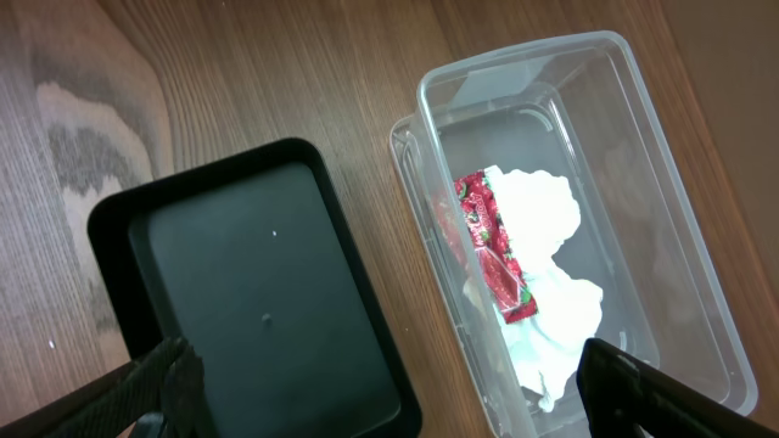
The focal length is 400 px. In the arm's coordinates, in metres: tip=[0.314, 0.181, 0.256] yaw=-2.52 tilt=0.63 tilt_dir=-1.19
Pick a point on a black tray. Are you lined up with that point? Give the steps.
Black tray: pixel (225, 250)
Going straight down, the gripper lands at: (337, 301)
Error right in the image ≈ -0.100 m
Error up in the image ≈ 0.044 m
Image right, in the arm's axes = (cos(yaw), sin(yaw)) = (cos(-2.52), sin(-2.52)) = (-0.813, -0.582)
Image up, in the arm's axes = (-sin(yaw), cos(yaw)) = (0.582, -0.813)
Move = error right * image right + error up * image up = -0.100 * (-0.813, -0.582) + 0.044 * (0.582, -0.813) = (0.107, 0.022) m
New position = tip + move = (0.314, 0.181) + (0.107, 0.022) = (0.421, 0.203) m
Length of the move = sqrt(0.107^2 + 0.022^2) = 0.109 m
Lined up (within 0.02 m)? 0.109 >= 0.02, so no
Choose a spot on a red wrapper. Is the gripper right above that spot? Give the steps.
Red wrapper: pixel (502, 271)
Going straight down, the gripper lands at: (337, 301)
Error right in the image ≈ 0.140 m
Error up in the image ≈ 0.027 m
Image right, in the arm's axes = (cos(yaw), sin(yaw)) = (cos(-2.52), sin(-2.52)) = (-0.813, -0.582)
Image up, in the arm's axes = (-sin(yaw), cos(yaw)) = (0.582, -0.813)
Move = error right * image right + error up * image up = 0.140 * (-0.813, -0.582) + 0.027 * (0.582, -0.813) = (-0.098, -0.103) m
New position = tip + move = (0.314, 0.181) + (-0.098, -0.103) = (0.216, 0.078) m
Length of the move = sqrt((-0.098)^2 + (-0.103)^2) = 0.142 m
Lined up (within 0.02 m)? 0.142 >= 0.02, so no
